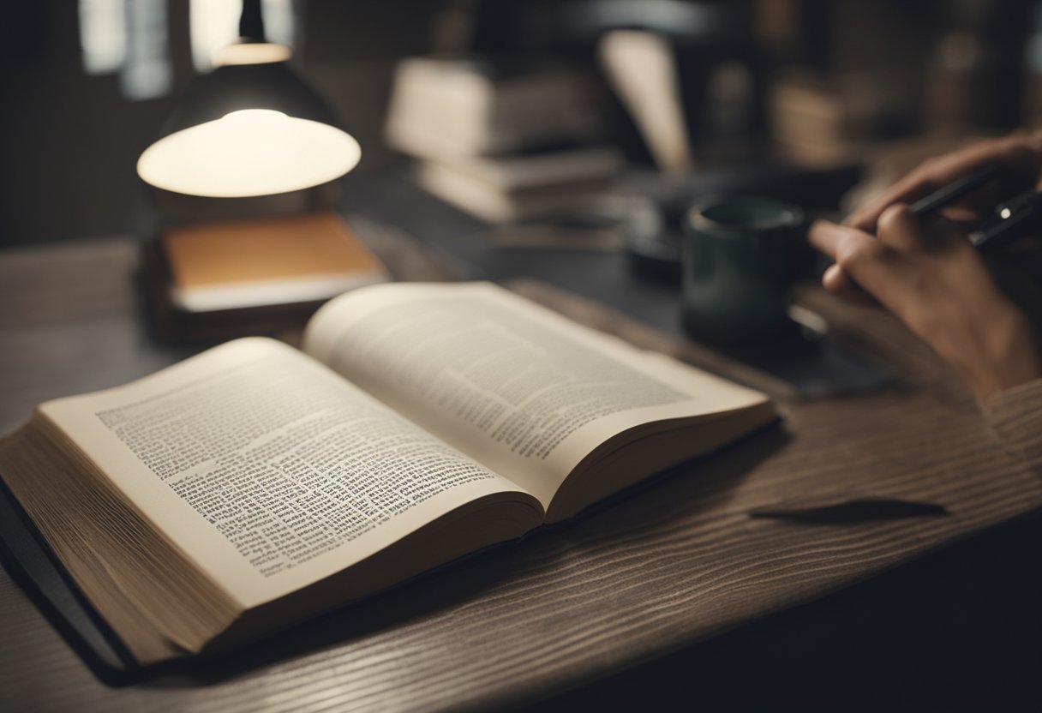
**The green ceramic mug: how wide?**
~8.0 cm

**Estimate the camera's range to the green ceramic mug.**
~94.6 cm

